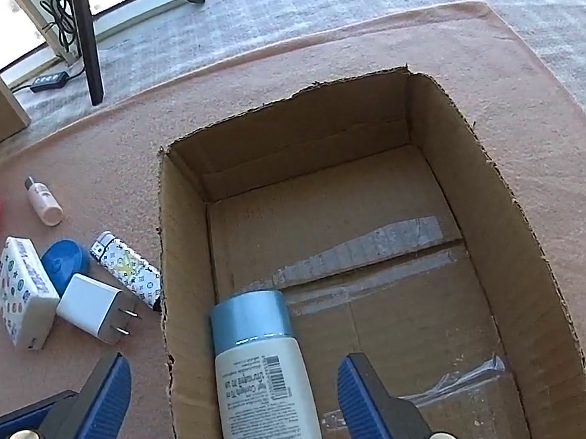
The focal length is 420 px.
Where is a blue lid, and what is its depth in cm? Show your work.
Position in the image: (250, 316)
Edges: (211, 328), (287, 310)
Size in the image = sqrt((287 - 211)**2 + (328 - 310)**2) = 78 px
True size ~ 4.1 cm
Depth = focal length * true size / size in the image = 420 * 4.1 / 78 = 22.1 cm
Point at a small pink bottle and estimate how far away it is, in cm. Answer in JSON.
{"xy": [45, 207], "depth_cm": 33.0}
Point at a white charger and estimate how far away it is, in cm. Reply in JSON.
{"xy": [90, 303], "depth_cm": 26.1}
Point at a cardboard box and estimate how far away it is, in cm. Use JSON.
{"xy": [358, 198], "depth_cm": 24.9}
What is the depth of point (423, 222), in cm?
22.7
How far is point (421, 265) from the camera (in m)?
0.218
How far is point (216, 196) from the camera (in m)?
0.281
